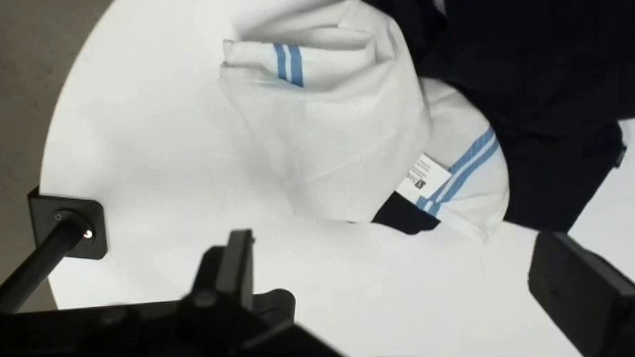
Point (566, 327) vs point (559, 187): is the first one farther from the camera? Return a boolean. false
Where in the image do you see a black fabric garment, and how far from the camera (in cm)? (Use 'NOT_FOUND' if it's out of view.) (558, 44), 40.2 centimetres
Can you tell how far point (53, 18) is from the camera? 126.9 centimetres
